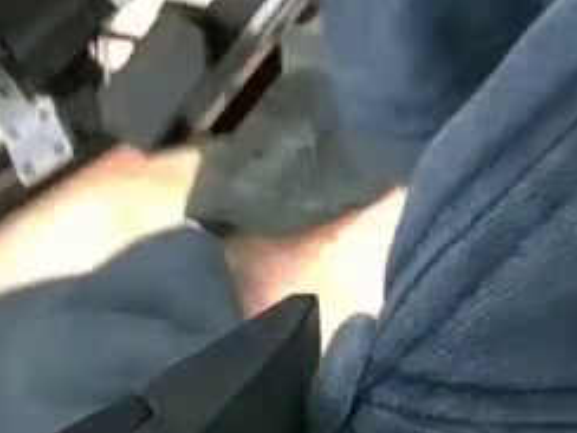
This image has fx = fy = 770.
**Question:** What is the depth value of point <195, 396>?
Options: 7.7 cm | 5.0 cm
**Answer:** 7.7 cm

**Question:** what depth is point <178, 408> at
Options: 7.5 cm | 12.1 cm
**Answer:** 7.5 cm

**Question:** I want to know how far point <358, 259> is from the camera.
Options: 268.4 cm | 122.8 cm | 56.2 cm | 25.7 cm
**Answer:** 56.2 cm

